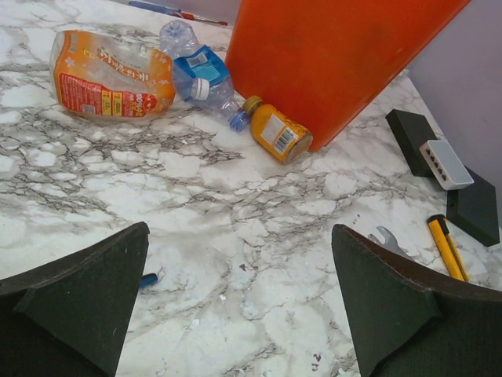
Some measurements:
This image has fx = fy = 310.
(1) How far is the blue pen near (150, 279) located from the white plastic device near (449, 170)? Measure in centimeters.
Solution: 56.4
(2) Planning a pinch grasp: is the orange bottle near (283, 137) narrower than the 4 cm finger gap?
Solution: no
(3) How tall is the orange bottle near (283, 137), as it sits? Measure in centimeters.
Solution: 6.6
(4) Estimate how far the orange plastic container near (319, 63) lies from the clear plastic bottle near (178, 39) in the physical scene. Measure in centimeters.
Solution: 22.4
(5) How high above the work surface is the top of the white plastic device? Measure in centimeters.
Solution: 4.8
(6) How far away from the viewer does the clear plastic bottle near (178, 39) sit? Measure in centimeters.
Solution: 47.7
